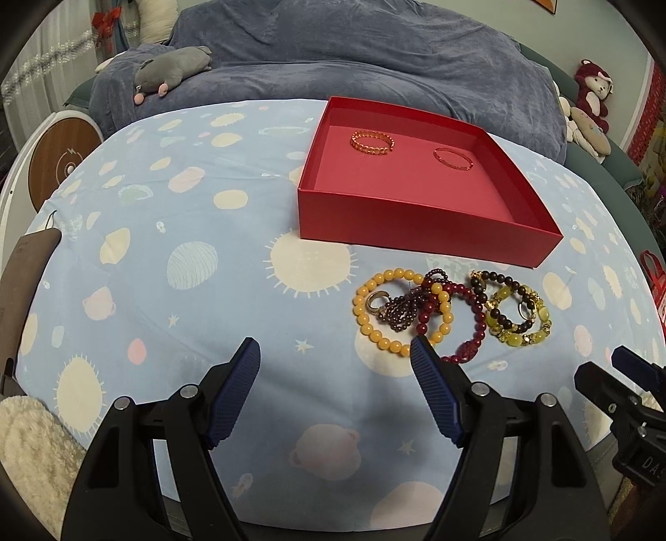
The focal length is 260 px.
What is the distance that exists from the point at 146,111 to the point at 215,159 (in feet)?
2.92

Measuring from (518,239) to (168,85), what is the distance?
3.894ft

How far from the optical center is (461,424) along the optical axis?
0.06 m

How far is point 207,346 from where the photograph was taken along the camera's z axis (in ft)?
0.48

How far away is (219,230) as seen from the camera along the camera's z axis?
0.20 metres

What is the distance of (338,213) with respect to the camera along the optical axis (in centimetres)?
17.8

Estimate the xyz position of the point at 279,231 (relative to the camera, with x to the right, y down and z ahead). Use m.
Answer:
(-0.044, -0.032, 0.207)

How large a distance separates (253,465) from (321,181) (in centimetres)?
24.6

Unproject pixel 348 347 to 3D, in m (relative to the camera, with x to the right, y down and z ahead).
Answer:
(0.010, 0.048, 0.154)

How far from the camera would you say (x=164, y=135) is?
1.088 feet

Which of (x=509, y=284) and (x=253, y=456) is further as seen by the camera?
(x=509, y=284)

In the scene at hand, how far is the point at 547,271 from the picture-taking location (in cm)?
20.6

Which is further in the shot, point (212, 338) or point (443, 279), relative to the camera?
point (443, 279)

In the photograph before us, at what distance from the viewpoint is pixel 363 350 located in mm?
154

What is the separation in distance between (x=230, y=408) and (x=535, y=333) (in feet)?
0.73

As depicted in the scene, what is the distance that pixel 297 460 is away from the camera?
111mm

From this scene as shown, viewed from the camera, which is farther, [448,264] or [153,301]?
[448,264]

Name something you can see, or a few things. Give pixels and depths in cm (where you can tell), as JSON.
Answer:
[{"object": "grey plush toy", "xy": [171, 69]}, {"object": "red open box", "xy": [416, 217], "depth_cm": 17.3}, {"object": "gold bangle", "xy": [371, 142]}, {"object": "thin red-gold bangle", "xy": [453, 158]}]
